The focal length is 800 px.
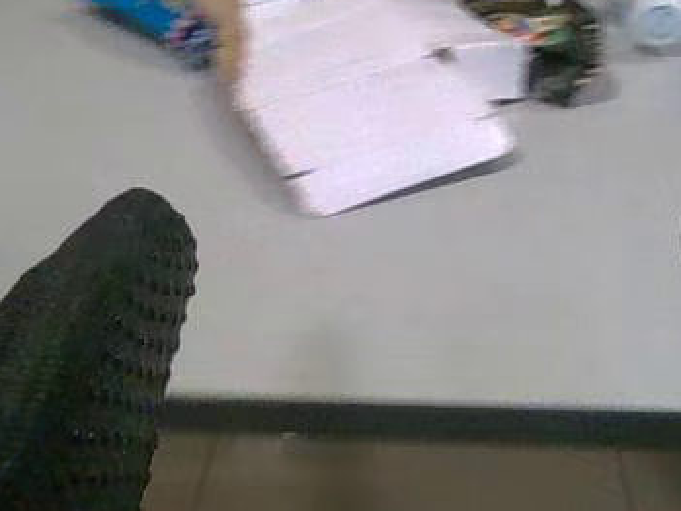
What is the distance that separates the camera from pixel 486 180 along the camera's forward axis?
0.304 m

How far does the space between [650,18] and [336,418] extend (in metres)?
0.288

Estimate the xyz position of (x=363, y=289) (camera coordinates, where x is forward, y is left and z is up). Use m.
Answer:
(0.256, -0.007, -0.011)

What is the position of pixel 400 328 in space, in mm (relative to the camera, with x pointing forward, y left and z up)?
(240, -18, -22)

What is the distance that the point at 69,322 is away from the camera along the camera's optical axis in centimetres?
7.2

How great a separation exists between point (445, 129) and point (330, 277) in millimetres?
89

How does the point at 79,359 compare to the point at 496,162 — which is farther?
the point at 496,162

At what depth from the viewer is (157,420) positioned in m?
0.088

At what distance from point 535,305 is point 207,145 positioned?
160 millimetres

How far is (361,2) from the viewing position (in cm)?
39.9

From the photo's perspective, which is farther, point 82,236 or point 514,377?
point 514,377

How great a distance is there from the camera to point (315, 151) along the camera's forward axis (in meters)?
0.310

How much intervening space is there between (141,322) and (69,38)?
40.9 centimetres

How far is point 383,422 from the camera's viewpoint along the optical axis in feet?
0.715

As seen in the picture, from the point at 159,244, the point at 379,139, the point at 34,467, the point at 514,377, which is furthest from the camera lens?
the point at 379,139

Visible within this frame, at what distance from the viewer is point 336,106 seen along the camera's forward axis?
0.330m

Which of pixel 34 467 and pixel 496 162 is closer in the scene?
pixel 34 467

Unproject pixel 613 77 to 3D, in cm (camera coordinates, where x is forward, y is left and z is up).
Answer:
(38.2, -13.5, 8.8)

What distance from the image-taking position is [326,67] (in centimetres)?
35.3

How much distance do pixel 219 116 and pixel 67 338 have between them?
0.298m

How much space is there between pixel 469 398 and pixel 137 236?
0.148 m

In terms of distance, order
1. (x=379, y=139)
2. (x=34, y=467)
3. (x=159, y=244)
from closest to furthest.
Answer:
(x=34, y=467), (x=159, y=244), (x=379, y=139)

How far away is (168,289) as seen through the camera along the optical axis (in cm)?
9.3
